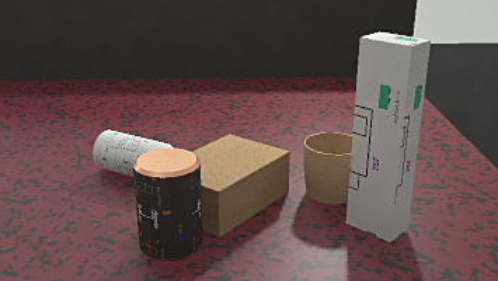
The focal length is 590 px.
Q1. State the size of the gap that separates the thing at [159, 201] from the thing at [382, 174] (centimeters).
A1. approximately 18.1 centimeters

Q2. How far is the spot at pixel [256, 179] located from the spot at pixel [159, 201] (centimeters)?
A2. approximately 15.7 centimeters

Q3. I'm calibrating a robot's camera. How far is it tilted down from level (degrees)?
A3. approximately 22°

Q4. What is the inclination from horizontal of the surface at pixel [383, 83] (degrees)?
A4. approximately 90°

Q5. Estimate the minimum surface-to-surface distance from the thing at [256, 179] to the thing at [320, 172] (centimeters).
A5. approximately 1.8 centimeters

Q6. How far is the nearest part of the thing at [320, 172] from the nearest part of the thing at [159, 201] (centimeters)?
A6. approximately 16.9 centimeters

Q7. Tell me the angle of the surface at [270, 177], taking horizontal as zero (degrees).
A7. approximately 90°

